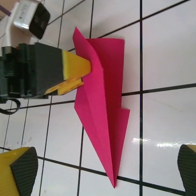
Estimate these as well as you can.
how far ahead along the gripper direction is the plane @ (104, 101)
Roughly 11.7 centimeters
